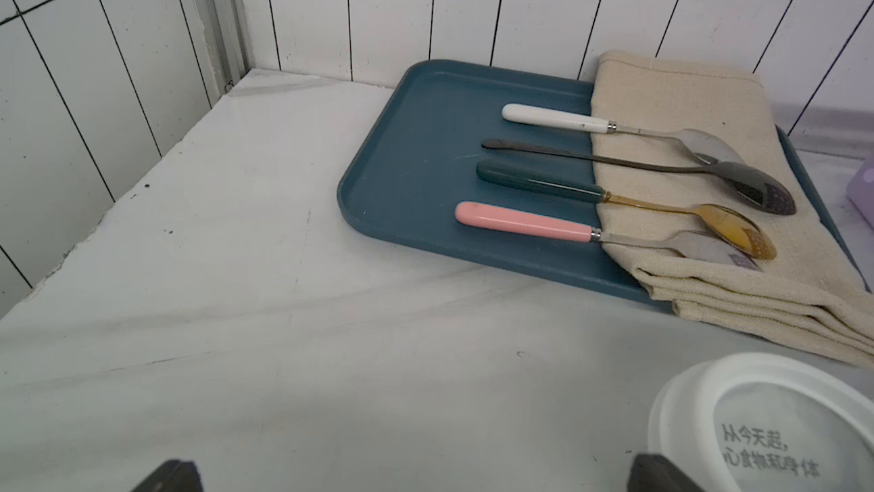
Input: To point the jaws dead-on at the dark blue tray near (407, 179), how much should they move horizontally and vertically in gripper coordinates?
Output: Right 0.008m, down 0.033m
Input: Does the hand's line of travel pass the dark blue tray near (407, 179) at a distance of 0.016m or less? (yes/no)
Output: No
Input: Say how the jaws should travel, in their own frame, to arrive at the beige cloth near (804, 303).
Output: Right 0.187m, down 0.040m, forward 0.107m
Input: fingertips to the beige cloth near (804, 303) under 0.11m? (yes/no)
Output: No
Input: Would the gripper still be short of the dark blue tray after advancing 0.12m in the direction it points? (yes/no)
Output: Yes
